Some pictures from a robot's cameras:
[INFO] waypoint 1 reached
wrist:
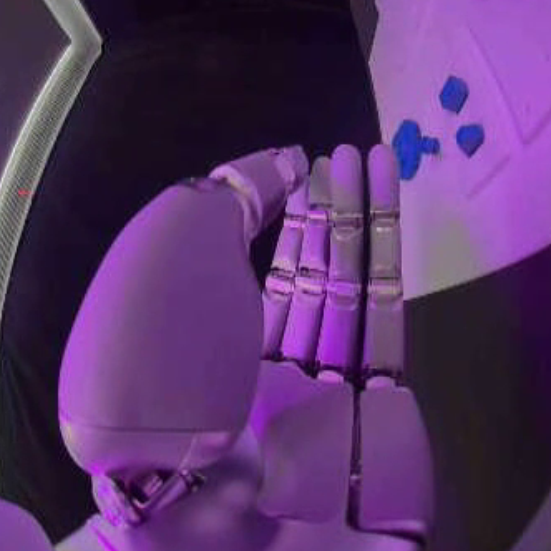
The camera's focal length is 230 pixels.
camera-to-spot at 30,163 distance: 89.0 centimetres
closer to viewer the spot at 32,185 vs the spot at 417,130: The spot at 417,130
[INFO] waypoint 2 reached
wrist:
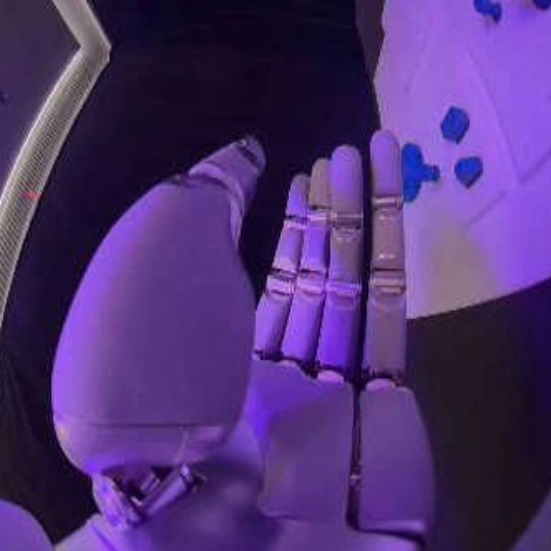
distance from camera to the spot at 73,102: 106.8 centimetres
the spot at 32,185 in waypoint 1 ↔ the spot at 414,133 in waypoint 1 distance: 203.7 centimetres
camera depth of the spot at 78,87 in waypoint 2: 106.8 centimetres
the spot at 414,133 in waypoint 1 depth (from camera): 23.1 centimetres
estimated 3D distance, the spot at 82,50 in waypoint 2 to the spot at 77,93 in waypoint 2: 34.5 centimetres
